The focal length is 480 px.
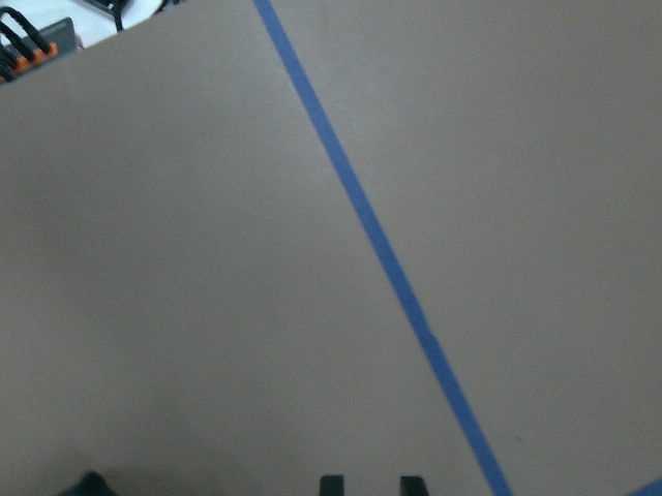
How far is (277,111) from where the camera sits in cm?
31.0

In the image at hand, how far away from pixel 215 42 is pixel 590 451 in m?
0.339

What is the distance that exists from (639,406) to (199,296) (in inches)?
10.32

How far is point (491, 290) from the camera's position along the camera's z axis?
284 millimetres

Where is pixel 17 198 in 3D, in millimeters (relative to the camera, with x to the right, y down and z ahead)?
(-203, -31, 306)

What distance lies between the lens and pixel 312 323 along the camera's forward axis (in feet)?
0.935

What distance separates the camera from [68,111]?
31.6 cm

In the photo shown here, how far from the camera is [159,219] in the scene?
0.300 meters

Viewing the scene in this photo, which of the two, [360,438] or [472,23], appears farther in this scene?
[472,23]

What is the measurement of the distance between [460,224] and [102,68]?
257mm

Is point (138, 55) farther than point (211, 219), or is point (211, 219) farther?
point (138, 55)

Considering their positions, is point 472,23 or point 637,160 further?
point 472,23

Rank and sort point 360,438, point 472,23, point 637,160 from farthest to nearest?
1. point 472,23
2. point 637,160
3. point 360,438

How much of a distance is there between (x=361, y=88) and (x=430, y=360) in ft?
0.577

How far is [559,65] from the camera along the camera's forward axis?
30.7 cm

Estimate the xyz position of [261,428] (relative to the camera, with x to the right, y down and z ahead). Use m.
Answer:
(-0.041, 0.105, 0.275)

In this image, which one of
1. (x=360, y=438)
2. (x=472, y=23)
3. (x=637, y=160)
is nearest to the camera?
(x=360, y=438)

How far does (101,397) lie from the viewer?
0.920 ft

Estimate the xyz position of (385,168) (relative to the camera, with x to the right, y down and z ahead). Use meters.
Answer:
(0.033, -0.049, 0.300)

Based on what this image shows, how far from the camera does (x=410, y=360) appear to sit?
27.9 centimetres

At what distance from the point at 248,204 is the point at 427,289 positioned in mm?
122

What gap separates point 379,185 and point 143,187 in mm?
150

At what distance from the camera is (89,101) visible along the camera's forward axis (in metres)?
0.316
